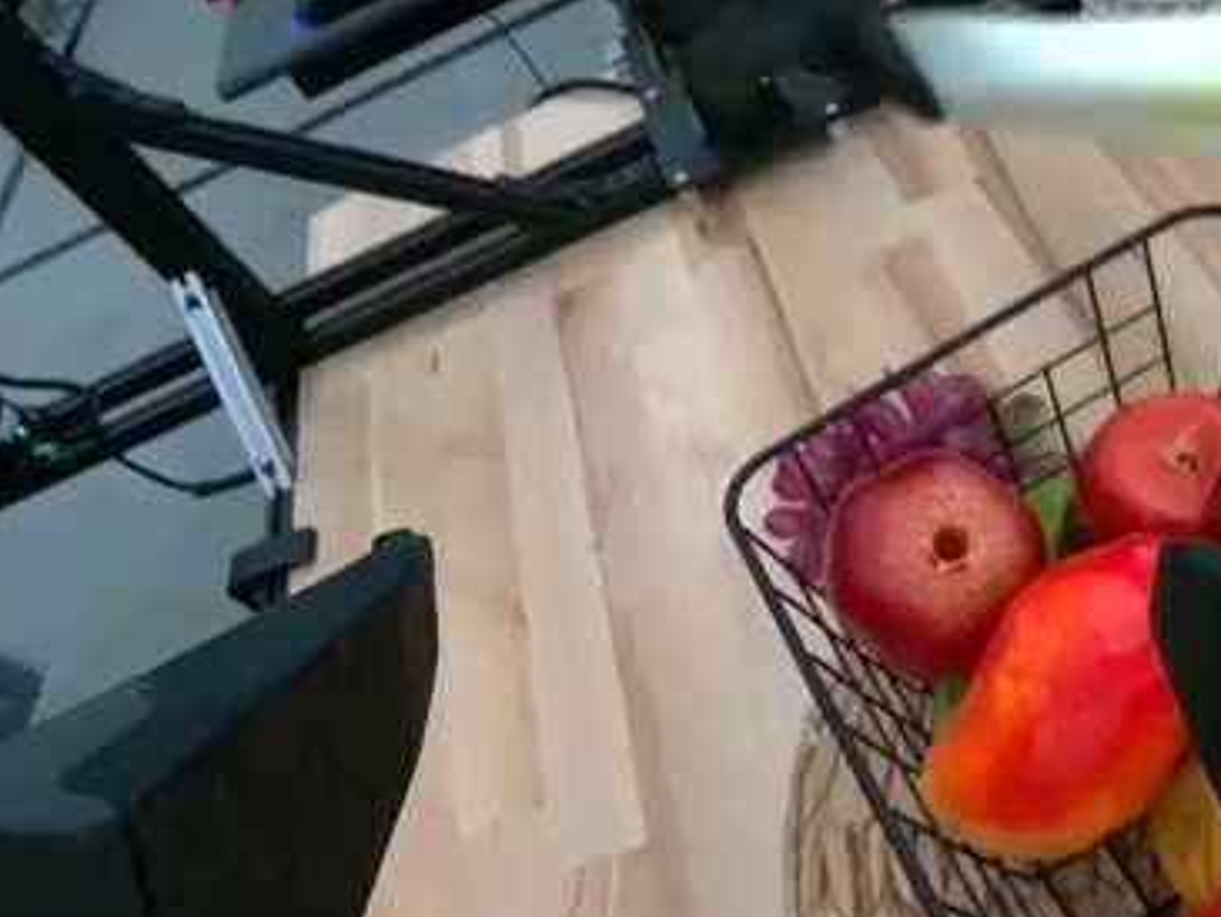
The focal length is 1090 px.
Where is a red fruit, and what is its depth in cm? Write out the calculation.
Location: (938, 540)
Opposite edges: (864, 640), (986, 468)
Size in the image = √((986 - 864)² + (640 - 468)²) = 211 px
Real size ≈ 7.4 cm
Depth = focal length · real size / size in the image = 1090 · 7.4 / 211 = 38.2 cm
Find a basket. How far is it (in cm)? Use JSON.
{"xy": [1125, 353], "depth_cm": 53.5}
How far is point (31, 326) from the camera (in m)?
2.839
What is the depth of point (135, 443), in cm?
81.2
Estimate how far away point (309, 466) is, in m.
0.716
